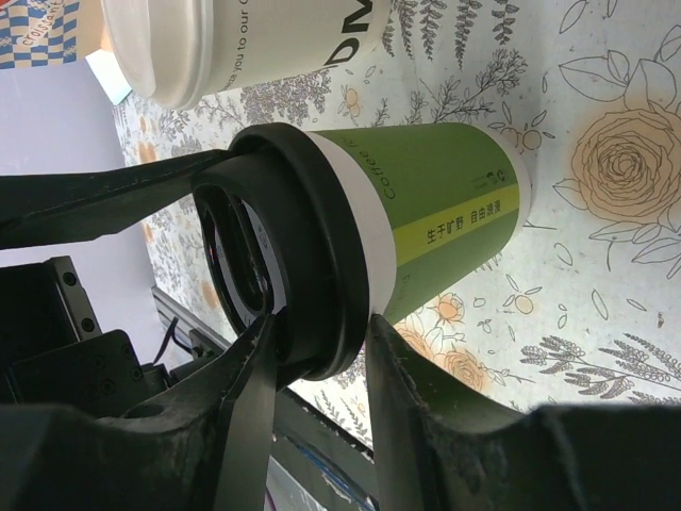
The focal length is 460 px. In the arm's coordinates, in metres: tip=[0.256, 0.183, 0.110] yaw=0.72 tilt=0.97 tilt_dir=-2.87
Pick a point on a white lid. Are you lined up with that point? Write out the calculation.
White lid: at (189, 43)
Spot straight below the gripper: (502, 236)
Gap right in the image ≈ -0.079 m
Gap up in the image ≈ 0.077 m
Image right, in the arm's axes = (cos(yaw), sin(yaw)) = (cos(0.72), sin(0.72)) = (0.752, 0.659)
Image up, in the arm's axes = (-sin(yaw), cos(yaw)) = (-0.659, 0.752)
Move = gap right * image right + gap up * image up = -0.079 * (0.752, 0.659) + 0.077 * (-0.659, 0.752) = (-0.110, 0.006) m
Target = tip + move = (0.256, 0.183) + (-0.110, 0.006) = (0.146, 0.189) m
Length of the move = sqrt((-0.110)^2 + 0.006^2) = 0.110 m
Lined up (within 0.02 m)? 0.110 >= 0.02, so no
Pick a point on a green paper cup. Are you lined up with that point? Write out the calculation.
Green paper cup: at (445, 202)
Spot straight below the gripper: (502, 236)
Gap right in the image ≈ 0.007 m (as if seen from straight overhead; perspective puts the point's pixel left of the landing spot)
Gap up in the image ≈ 0.030 m
Image right, in the arm's axes = (cos(yaw), sin(yaw)) = (cos(0.72), sin(0.72)) = (0.752, 0.659)
Image up, in the arm's axes = (-sin(yaw), cos(yaw)) = (-0.659, 0.752)
Move = gap right * image right + gap up * image up = 0.007 * (0.752, 0.659) + 0.030 * (-0.659, 0.752) = (-0.015, 0.027) m
Target = tip + move = (0.256, 0.183) + (-0.015, 0.027) = (0.241, 0.210) m
Length of the move = sqrt((-0.015)^2 + 0.027^2) = 0.031 m
Lined up (within 0.02 m)? 0.031 >= 0.02, so no
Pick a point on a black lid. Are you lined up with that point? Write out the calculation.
Black lid: at (296, 256)
Spot straight below the gripper: (502, 236)
Gap right in the image ≈ 0.007 m (as if seen from straight overhead; perspective puts the point's pixel left of the landing spot)
Gap up in the image ≈ 0.030 m (as if seen from straight overhead; perspective puts the point's pixel below the landing spot)
Image right, in the arm's axes = (cos(yaw), sin(yaw)) = (cos(0.72), sin(0.72)) = (0.752, 0.659)
Image up, in the arm's axes = (-sin(yaw), cos(yaw)) = (-0.659, 0.752)
Move = gap right * image right + gap up * image up = 0.007 * (0.752, 0.659) + 0.030 * (-0.659, 0.752) = (-0.015, 0.027) m
Target = tip + move = (0.256, 0.183) + (-0.015, 0.027) = (0.241, 0.210) m
Length of the move = sqrt((-0.015)^2 + 0.027^2) = 0.031 m
Lined up (within 0.02 m)? 0.031 >= 0.02, so no
